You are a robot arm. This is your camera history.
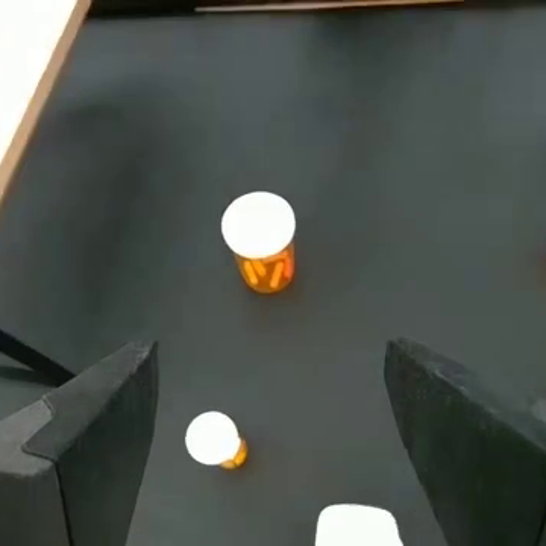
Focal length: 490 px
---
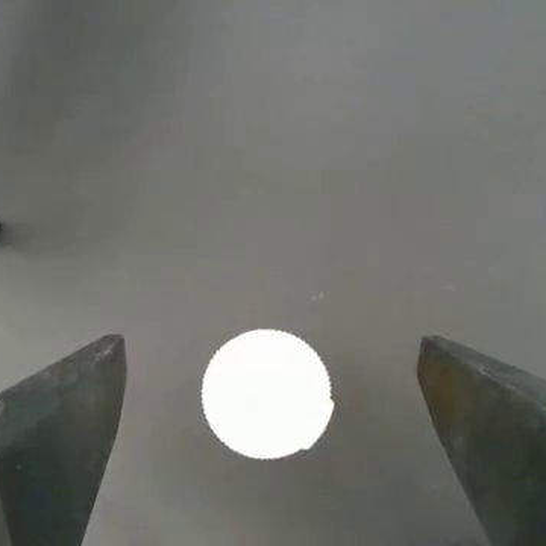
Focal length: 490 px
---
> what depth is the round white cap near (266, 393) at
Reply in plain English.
Close to 10.5 centimeters.
